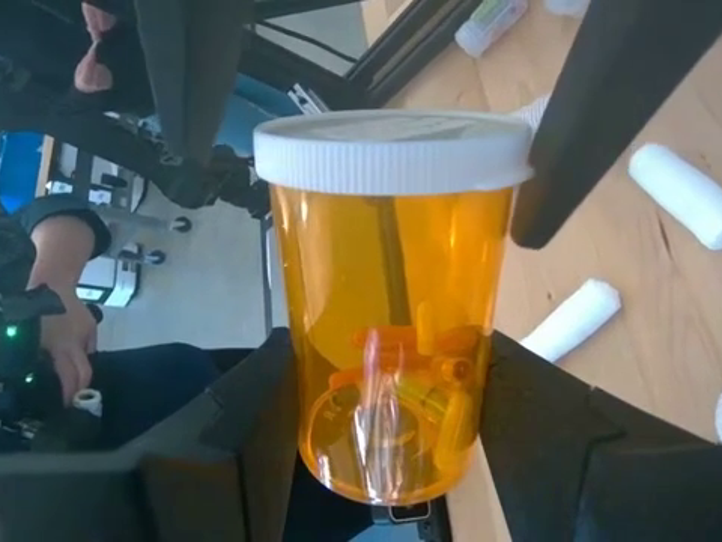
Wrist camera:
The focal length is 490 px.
1. Work out how far the spot at pixel x=554, y=315 is from the camera's viewpoint.
14in.
2. i need the depth for the spot at pixel x=701, y=321
12in.
3. Estimate how far from the lens the spot at pixel x=600, y=124 is.
3in.
4. Distance from camera: which is greater, the spot at pixel x=679, y=422 or the spot at pixel x=306, y=95?
The spot at pixel x=306, y=95.
5. Does the spot at pixel x=627, y=30 lie farther from the camera than the spot at pixel x=563, y=366? (yes/no)
No.
6. Any idea how far the spot at pixel x=627, y=30 is from the spot at pixel x=679, y=422?
12in.
